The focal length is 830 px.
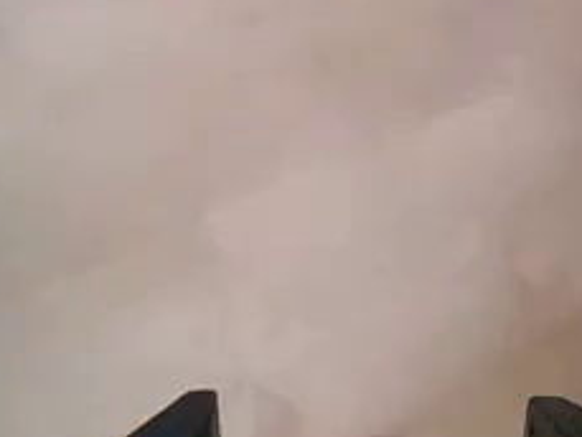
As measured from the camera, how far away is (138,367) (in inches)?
9.93

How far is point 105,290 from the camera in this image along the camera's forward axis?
26.0cm

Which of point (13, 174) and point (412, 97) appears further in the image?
point (412, 97)

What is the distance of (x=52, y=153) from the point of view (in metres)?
0.277

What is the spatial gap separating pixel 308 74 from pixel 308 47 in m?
0.013

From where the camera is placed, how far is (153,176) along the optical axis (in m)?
0.285

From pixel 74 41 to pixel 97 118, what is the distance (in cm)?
3.2

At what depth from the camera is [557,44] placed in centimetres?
38.0

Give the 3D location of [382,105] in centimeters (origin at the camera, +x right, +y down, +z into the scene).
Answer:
(3.6, -4.4, 33.1)

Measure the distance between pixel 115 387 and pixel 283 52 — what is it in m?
0.150

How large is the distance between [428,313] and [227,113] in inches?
4.07

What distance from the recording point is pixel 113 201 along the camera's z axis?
276 mm

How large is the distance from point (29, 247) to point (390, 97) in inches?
6.08

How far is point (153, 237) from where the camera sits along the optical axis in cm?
27.4

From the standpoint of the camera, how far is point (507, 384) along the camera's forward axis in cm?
29.0

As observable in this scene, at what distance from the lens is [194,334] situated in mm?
263

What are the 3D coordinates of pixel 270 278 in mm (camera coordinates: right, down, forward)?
(-7, 21, 281)

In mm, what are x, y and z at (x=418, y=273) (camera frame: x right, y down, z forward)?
(46, 20, 300)

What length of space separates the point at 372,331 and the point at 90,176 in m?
0.109

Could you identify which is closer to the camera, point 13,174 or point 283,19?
point 13,174
